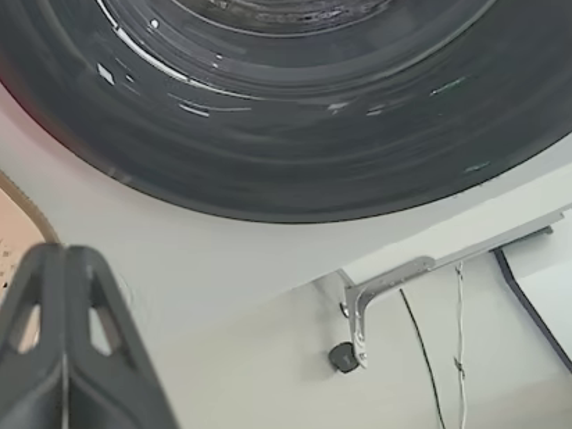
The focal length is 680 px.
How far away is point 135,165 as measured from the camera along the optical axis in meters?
0.511

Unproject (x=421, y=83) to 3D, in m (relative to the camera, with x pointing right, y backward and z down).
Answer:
(0.088, -0.508, -0.090)

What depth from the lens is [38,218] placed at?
1.787 feet

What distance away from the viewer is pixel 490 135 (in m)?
0.519

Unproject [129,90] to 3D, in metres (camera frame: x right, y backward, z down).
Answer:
(-0.110, -0.484, -0.090)

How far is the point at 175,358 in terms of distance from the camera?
3.010 feet

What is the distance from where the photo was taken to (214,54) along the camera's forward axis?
49.8 centimetres

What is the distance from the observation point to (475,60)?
50.1 cm

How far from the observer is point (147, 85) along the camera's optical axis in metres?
0.485

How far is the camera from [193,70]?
49.2cm

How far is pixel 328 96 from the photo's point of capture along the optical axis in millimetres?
511

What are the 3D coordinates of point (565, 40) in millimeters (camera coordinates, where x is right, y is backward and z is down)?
(170, -490, -110)
